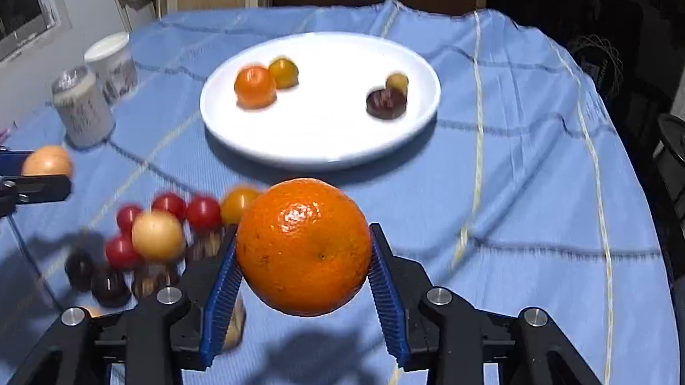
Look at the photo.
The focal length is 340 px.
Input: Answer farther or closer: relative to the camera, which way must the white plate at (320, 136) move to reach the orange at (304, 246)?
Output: closer
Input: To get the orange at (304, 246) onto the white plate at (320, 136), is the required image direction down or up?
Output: up
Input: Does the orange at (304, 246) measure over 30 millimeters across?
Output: yes
